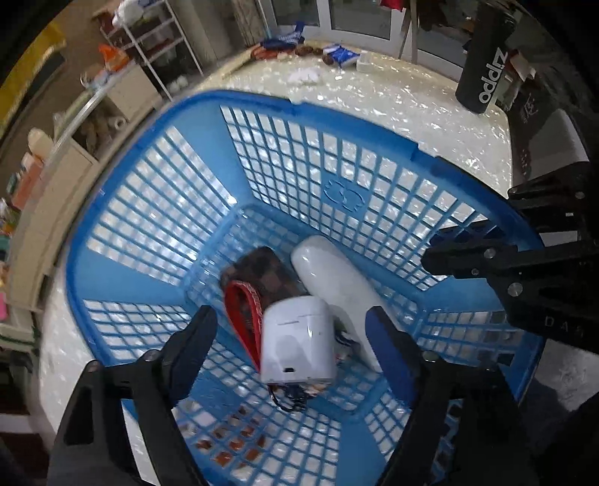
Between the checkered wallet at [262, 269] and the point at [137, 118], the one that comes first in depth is the checkered wallet at [262, 269].
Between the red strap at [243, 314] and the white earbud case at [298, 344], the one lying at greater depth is the red strap.
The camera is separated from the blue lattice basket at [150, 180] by 14.7 cm.
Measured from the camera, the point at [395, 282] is 19.3 cm away.
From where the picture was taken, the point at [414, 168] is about 9.4 cm away.
